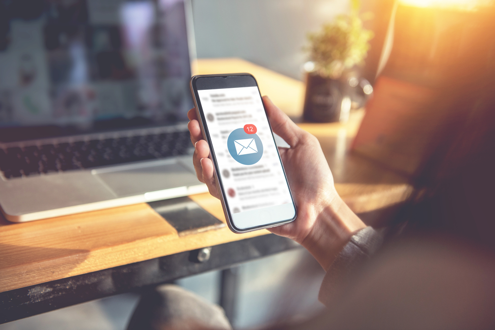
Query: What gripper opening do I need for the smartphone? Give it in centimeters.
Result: 6.1
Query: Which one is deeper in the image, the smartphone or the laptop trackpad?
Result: laptop trackpad
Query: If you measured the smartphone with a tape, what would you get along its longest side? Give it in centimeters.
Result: 15.4
